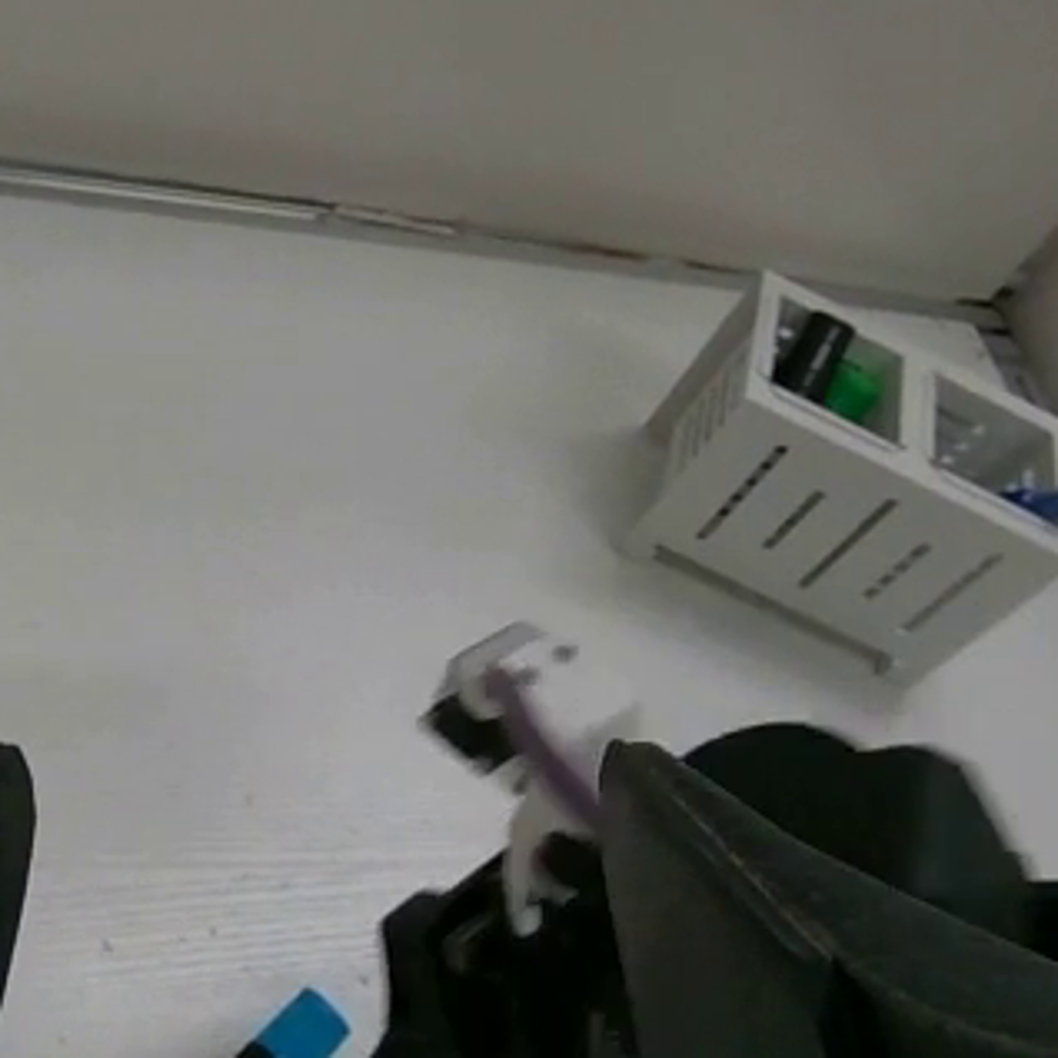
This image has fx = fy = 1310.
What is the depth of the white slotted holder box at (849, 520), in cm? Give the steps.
Physical size ≈ 14.9 cm
Endpoints: (803, 617), (927, 356)
Size in pixels = √((927 − 803)² + (617 − 356)²) = 289 px
Depth = focal length × physical size / size in pixels = 1310 × 14.9 / 289 = 67.5 cm
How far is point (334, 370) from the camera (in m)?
0.716
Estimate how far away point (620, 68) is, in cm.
75.8
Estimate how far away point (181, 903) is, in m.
0.529
